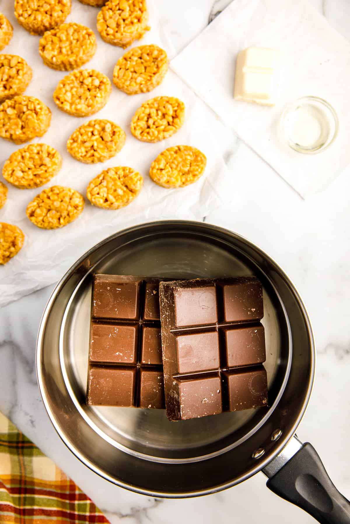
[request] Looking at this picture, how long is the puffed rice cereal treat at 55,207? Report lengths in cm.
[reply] 5.2 cm
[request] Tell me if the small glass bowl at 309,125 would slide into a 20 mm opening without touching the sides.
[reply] no
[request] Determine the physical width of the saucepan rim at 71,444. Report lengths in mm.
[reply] 204 mm
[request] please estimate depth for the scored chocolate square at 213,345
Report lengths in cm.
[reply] 46.9 cm
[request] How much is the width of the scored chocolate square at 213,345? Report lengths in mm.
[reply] 82 mm
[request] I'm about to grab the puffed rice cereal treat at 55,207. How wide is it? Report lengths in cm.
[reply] 3.6 cm
